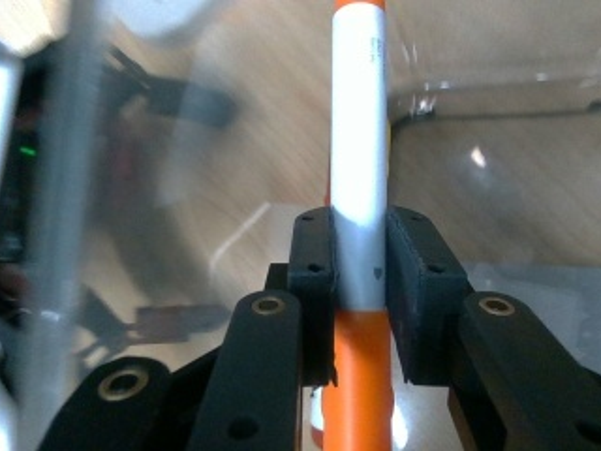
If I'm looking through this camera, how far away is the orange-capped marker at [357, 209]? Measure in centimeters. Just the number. 9.9
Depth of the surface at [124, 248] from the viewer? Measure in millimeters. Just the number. 232
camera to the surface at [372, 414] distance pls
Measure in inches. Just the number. 3.5
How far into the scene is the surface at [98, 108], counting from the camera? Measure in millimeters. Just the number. 210
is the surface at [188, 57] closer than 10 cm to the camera No.
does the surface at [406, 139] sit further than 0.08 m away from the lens Yes.
